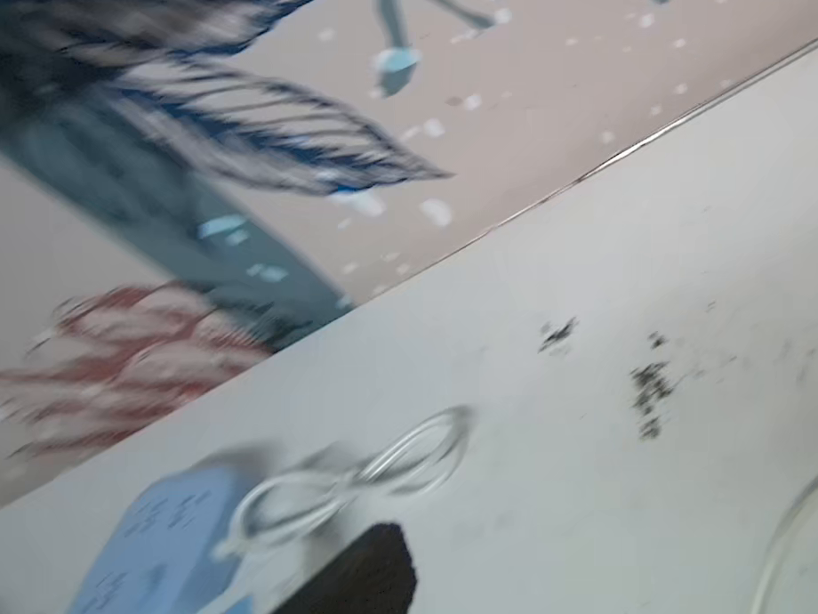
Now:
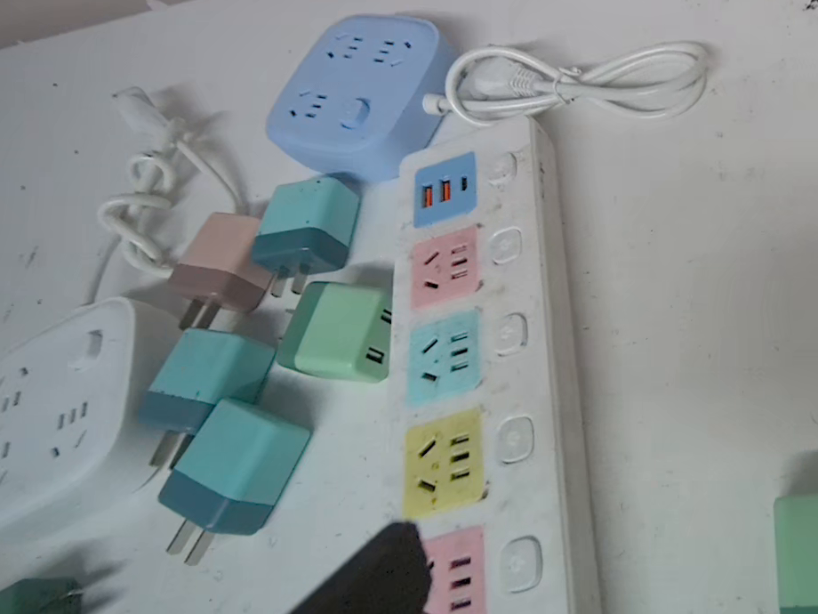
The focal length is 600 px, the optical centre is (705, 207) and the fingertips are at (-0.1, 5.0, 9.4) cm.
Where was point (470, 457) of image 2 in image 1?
out of view
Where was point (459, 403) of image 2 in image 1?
out of view
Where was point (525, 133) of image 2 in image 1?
[298, 557]
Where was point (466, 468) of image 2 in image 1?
out of view
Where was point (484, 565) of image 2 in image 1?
out of view
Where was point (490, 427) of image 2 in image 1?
out of view
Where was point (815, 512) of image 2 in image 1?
out of view
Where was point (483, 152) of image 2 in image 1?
[259, 591]
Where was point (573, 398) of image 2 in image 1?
out of view
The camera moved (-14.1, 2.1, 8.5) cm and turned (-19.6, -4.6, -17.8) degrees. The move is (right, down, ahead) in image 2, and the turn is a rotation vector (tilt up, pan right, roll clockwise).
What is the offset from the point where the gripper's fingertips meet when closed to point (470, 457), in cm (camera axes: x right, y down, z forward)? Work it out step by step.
Same point in image 1: out of view, so can't triangulate
Depth ≈ 24.3 cm
Right of the camera ≈ -9.5 cm
Down from the camera ≈ 9.5 cm
From the fingertips = (right, down, depth) - fingertips = (-9.5, 9.5, 24.3) - (-0.1, 5.0, 9.4) = (-9.4, 4.5, 14.9) cm
Between the fingers? no
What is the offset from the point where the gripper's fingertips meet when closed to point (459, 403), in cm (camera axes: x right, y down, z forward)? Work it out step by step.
Same point in image 1: out of view, so can't triangulate
Depth ≈ 25.4 cm
Right of the camera ≈ -10.5 cm
Down from the camera ≈ 7.8 cm
From the fingertips = (right, down, depth) - fingertips = (-10.5, 7.8, 25.4) - (-0.1, 5.0, 9.4) = (-10.4, 2.8, 16.0) cm
Between the fingers? no
